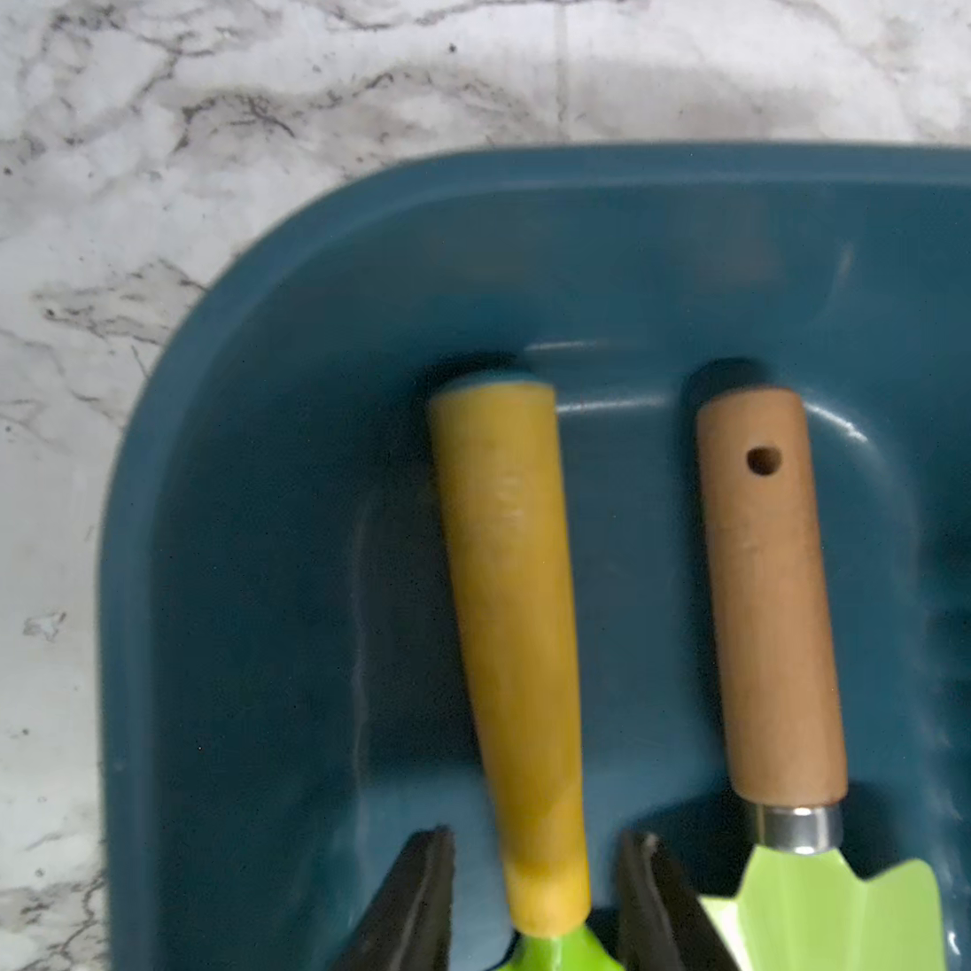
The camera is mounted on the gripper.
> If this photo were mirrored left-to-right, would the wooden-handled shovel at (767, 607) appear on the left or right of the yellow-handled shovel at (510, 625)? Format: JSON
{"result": "left"}
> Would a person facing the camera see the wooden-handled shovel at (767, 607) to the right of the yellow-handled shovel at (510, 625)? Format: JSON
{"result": "no"}
